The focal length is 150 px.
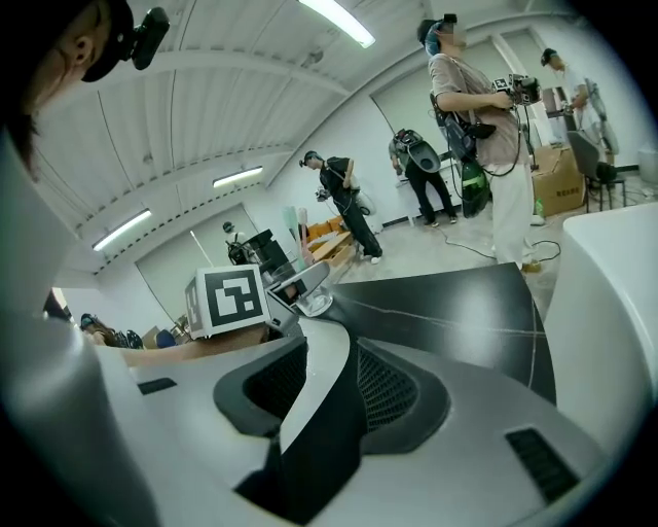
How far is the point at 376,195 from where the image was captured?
3131 millimetres

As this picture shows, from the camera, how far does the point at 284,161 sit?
376.0 centimetres

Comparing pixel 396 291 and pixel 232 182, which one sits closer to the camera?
pixel 396 291

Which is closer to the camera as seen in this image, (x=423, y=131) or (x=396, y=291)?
(x=396, y=291)

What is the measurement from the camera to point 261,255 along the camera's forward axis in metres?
0.33

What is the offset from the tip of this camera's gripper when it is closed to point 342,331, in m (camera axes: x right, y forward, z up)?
(0.028, 0.114, -0.052)

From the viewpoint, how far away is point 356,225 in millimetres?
2099

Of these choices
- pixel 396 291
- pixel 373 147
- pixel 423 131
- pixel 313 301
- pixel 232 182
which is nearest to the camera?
pixel 396 291

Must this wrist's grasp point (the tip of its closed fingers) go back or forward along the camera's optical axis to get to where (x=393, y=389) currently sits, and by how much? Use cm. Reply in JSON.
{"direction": "back", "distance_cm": 3.9}

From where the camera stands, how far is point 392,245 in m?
2.34

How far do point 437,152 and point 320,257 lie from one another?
281.5 centimetres

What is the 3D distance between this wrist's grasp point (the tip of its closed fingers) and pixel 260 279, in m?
0.10

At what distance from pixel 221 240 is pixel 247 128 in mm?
3019

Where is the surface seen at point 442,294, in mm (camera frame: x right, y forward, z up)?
(151, 178, -44)

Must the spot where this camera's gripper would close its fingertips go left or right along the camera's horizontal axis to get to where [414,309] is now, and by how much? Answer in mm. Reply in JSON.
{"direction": "right", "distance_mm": 121}

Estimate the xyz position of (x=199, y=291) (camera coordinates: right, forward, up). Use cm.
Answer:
(-11.4, 11.3, -2.7)

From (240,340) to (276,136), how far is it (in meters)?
3.91

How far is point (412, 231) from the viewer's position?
2.39 m

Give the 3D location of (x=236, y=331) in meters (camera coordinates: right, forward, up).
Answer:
(-0.090, 0.132, -0.069)

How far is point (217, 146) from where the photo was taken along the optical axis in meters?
1.96

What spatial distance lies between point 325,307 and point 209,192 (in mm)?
4498

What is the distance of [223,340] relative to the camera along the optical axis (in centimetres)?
12.2

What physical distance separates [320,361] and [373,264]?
2022 millimetres

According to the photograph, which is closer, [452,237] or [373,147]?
[452,237]

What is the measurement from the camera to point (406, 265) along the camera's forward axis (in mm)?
1682

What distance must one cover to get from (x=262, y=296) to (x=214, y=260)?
469.6 centimetres

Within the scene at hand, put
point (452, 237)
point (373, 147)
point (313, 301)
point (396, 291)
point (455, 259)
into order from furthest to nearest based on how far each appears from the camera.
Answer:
point (373, 147)
point (452, 237)
point (455, 259)
point (313, 301)
point (396, 291)
